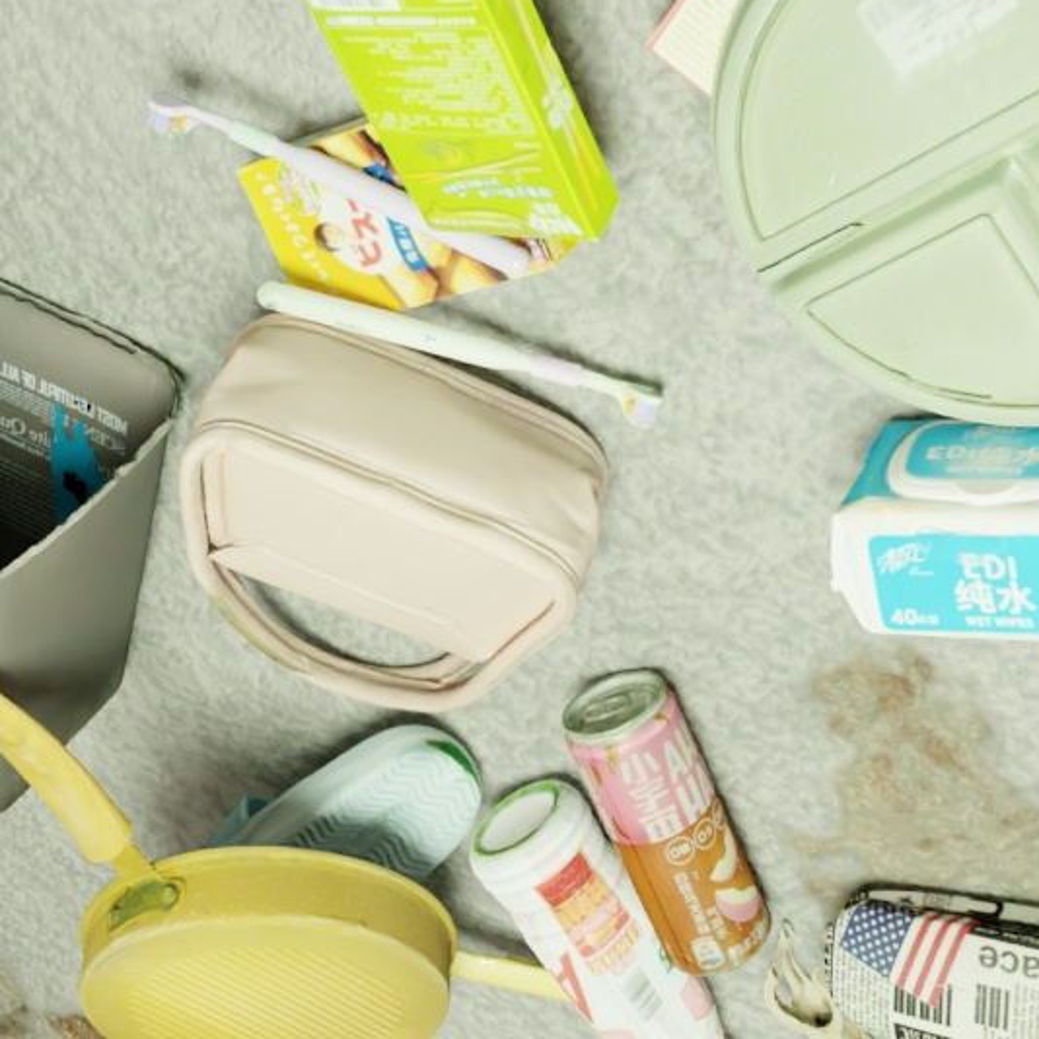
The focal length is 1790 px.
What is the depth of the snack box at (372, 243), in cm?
80.5
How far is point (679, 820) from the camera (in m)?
0.851
